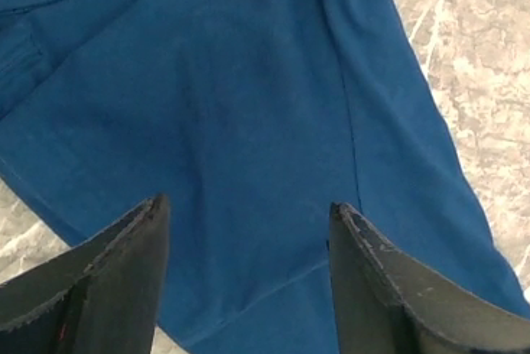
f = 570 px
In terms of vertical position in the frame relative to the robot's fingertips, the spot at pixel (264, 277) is further down.
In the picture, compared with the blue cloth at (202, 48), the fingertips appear lower.
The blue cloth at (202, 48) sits 0.155 metres from the gripper's fingertips.
